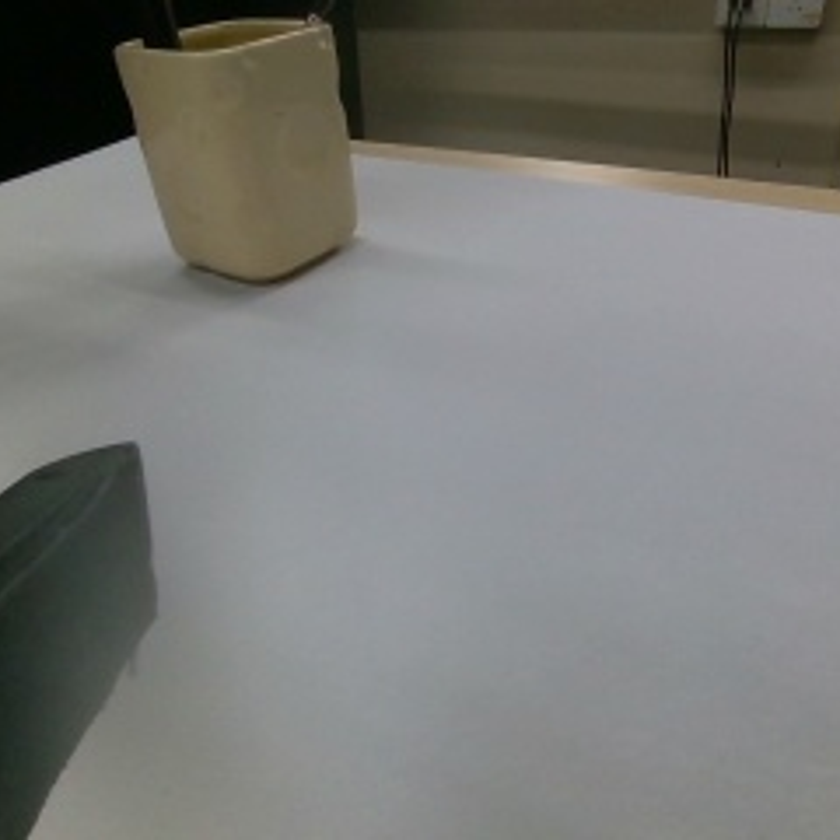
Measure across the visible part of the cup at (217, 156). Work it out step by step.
Actual size ≈ 9.6 cm
Edges: (149, 172), (344, 128)
Size in the image = sqrt((344 - 149)^2 + (172 - 128)^2) = 200 px
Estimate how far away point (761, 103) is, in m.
1.36
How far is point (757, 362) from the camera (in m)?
0.28
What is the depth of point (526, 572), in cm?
20.9
